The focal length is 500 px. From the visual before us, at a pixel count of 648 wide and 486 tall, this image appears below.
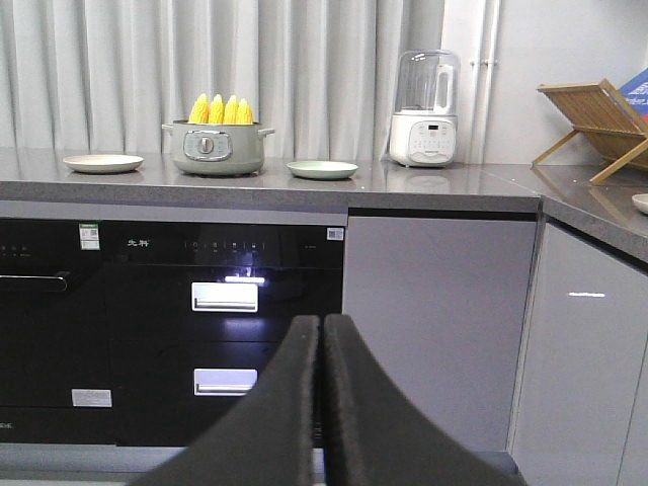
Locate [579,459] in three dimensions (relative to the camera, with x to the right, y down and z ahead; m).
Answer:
(0.518, 0.468, 1.014)

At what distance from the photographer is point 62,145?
1783 mm

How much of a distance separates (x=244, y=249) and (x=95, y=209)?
360 millimetres

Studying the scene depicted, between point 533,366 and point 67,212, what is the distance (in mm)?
1181

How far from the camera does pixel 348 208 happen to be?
3.934 feet

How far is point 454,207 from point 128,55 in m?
1.219

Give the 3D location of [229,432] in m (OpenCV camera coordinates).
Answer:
(-0.013, 0.029, 0.070)

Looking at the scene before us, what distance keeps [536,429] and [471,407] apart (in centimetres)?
17.8

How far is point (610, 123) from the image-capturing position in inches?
56.67

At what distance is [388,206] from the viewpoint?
3.897ft

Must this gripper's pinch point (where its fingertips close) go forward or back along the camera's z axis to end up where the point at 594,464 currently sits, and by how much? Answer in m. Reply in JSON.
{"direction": "forward", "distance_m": 0.840}

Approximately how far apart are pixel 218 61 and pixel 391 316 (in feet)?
3.435

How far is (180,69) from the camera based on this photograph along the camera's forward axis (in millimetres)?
1715

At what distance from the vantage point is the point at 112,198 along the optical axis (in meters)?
1.176

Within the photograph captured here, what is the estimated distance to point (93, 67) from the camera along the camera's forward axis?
170.5cm

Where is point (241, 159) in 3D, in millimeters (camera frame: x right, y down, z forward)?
(-208, -175, 1288)

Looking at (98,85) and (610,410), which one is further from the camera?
(98,85)

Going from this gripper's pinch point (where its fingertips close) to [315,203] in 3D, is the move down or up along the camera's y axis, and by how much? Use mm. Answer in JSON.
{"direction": "up", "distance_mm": 87}

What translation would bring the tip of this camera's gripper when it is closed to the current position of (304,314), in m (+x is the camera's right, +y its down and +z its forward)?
(-0.046, 0.192, 1.151)

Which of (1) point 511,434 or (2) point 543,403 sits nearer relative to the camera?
(2) point 543,403

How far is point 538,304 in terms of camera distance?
47.63 inches

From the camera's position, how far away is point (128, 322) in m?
1.268

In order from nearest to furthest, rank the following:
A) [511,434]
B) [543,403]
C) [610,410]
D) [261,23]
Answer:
1. [610,410]
2. [543,403]
3. [511,434]
4. [261,23]

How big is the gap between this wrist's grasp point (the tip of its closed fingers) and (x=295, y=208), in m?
1.077

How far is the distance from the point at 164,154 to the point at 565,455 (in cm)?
145.8

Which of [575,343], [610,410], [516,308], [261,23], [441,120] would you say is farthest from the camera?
[261,23]

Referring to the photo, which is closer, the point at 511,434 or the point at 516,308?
the point at 516,308
